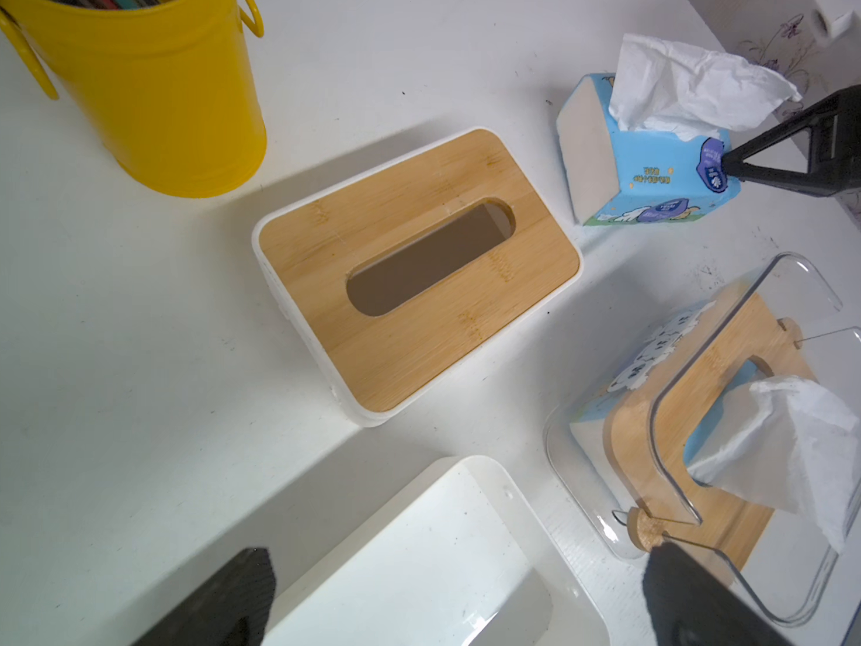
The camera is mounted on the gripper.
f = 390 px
### Placing a thin print of this photo face down on a lightbox and looking down through the paper, which side would the bucket at (150, 69) appear on: left or right?
Right.

### If a spotlight crossed the photo starting at the right edge, would it light the bucket at (150, 69) before or after lighting the centre?
After.

